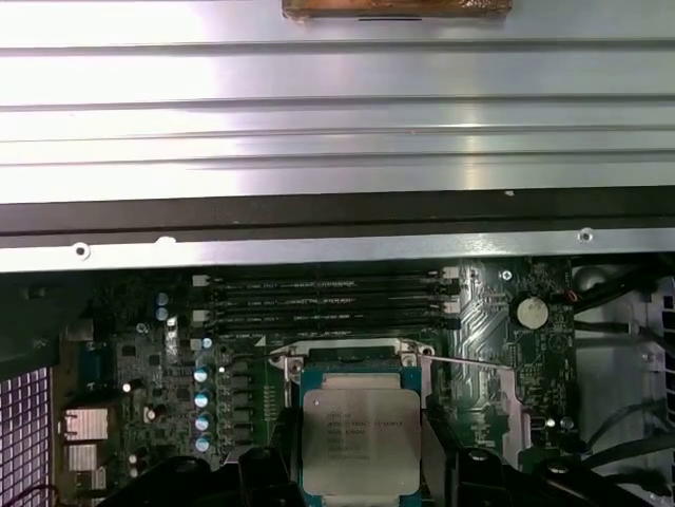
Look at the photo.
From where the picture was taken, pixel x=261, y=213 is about 11.1 centimetres away.
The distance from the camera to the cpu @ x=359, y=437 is 15.3 centimetres.
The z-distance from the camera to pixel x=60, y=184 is 27.8 centimetres.
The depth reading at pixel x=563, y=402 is 26.3 centimetres.
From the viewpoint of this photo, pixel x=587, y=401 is 27.6 centimetres away.
